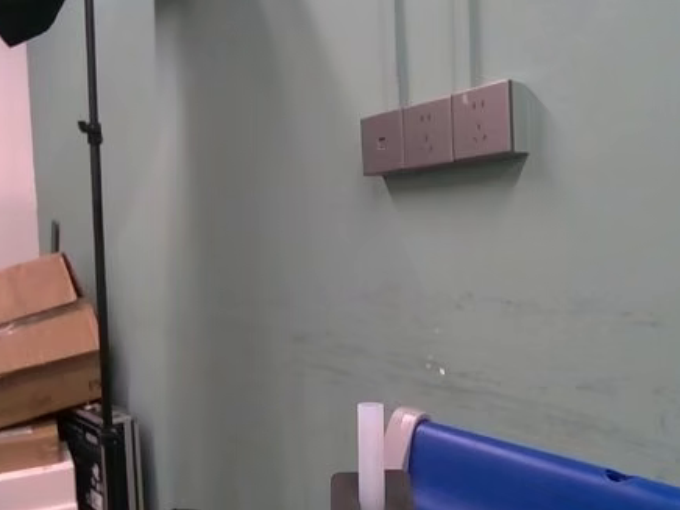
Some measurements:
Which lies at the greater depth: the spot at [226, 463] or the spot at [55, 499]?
The spot at [55, 499].

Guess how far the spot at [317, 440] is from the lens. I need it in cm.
110.7 centimetres.

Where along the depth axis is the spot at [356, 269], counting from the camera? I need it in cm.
100.0 centimetres.

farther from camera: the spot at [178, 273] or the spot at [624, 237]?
The spot at [178, 273].

